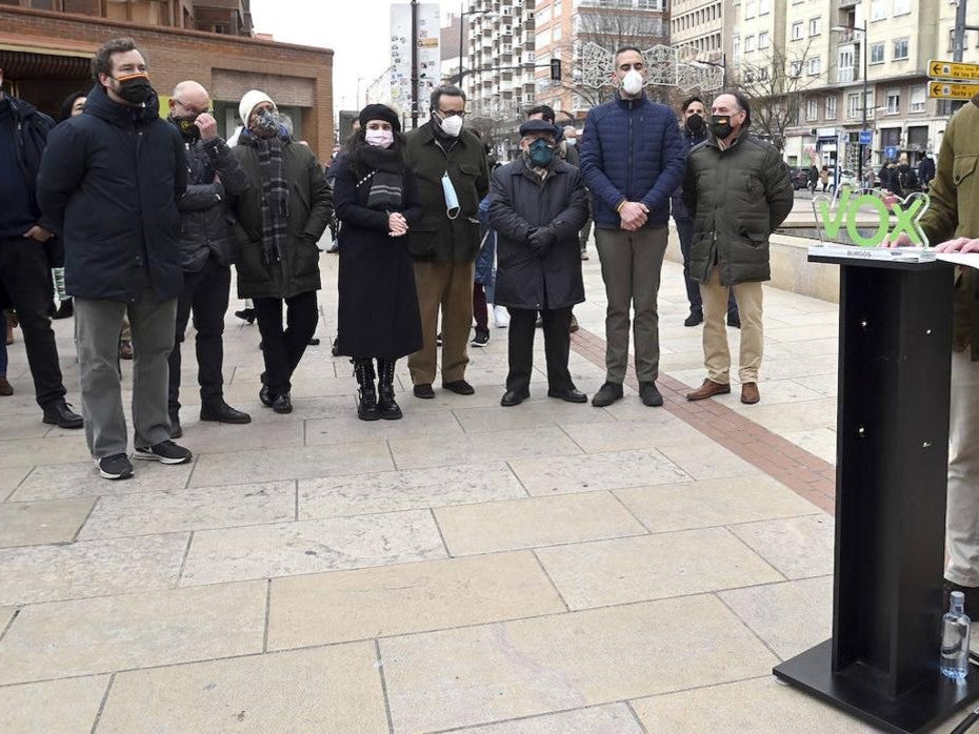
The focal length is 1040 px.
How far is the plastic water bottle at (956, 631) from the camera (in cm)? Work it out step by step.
Endpoints: (957, 590), (953, 681)
True size ~ 27.4 cm
Size in the image = sqrt((957 - 953)**2 + (681 - 590)**2) = 91 px
Distance = focal length * true size / size in the image = 1040 * 27.4 / 91 = 313.1 cm
